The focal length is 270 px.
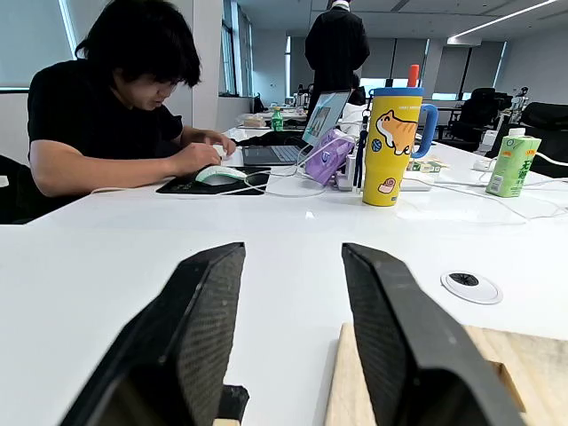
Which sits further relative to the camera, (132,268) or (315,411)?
(132,268)

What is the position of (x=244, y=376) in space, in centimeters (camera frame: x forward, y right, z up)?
(19.3, -3.2, -10.4)

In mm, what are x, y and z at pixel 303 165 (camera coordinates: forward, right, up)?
(851, 43, 211)

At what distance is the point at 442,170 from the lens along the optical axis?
0.82m

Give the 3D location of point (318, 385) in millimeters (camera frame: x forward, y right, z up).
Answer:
(188, 20, -107)

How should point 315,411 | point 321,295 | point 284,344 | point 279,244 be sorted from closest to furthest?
point 315,411 → point 284,344 → point 321,295 → point 279,244

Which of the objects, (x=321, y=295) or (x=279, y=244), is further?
(x=279, y=244)

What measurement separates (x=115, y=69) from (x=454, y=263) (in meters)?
0.80

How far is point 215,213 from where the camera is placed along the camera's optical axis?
1.571 feet

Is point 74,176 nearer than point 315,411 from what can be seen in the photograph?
No

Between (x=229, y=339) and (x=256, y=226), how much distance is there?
0.35 m

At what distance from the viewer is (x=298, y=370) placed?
0.20 m

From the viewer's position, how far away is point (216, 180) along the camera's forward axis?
0.65 m

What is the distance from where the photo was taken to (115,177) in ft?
1.95

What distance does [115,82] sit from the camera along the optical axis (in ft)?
2.14

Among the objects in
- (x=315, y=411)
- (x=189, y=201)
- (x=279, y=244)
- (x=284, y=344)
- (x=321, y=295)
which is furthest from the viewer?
(x=189, y=201)

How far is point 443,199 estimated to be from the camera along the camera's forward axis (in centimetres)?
58.5

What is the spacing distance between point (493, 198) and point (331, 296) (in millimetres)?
532

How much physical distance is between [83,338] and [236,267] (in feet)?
0.70

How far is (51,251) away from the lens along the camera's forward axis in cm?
34.2

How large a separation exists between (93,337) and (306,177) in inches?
23.65

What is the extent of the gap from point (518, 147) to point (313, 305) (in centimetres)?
59.3

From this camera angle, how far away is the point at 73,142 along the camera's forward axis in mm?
608
